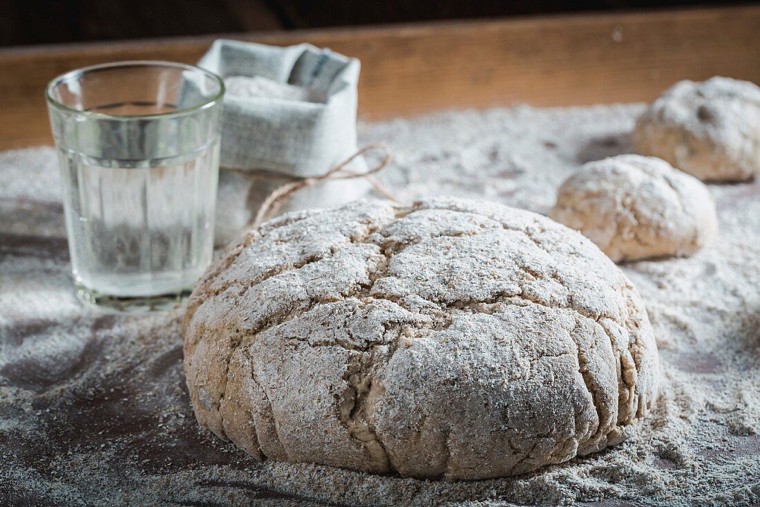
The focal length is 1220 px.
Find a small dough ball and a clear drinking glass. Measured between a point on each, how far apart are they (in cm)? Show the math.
Small dough ball: at (638, 208), depth: about 58.4 cm
Clear drinking glass: at (137, 178), depth: about 53.4 cm
Difference across the image: about 23.0 cm
Depth difference = 58.4 - 53.4 = 5.0 cm
Total distance = sqrt(difference across the image^2 + depth difference^2) = sqrt(23.0^2 + 5.0^2) = 23.5 cm
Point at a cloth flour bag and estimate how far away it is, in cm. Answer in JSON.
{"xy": [283, 126], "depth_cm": 58.6}
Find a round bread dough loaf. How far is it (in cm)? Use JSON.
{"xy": [419, 340], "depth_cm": 44.5}
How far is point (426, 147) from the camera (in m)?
0.717
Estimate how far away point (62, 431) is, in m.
0.480
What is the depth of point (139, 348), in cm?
52.7
